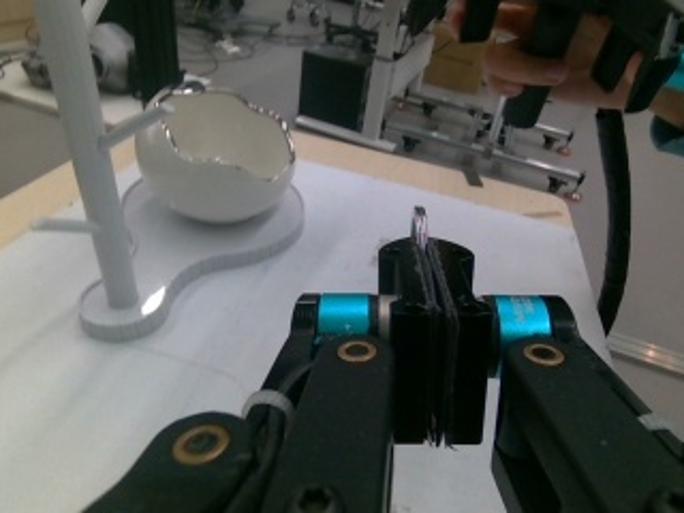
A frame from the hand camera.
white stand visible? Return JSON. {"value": true}
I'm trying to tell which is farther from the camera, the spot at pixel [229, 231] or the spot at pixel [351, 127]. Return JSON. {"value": "spot at pixel [351, 127]"}
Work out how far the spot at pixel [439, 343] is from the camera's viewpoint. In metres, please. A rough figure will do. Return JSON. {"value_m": 0.08}
